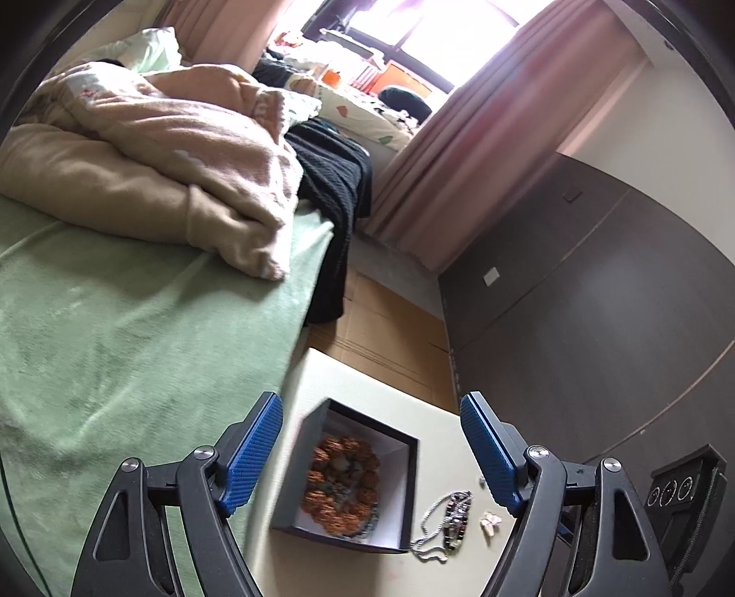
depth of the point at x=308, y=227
Roughly 49.9 cm
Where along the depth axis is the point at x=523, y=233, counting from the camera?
Roughly 121.1 cm
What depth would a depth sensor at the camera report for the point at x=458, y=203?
Roughly 140.6 cm
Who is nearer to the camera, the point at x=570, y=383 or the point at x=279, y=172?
The point at x=279, y=172
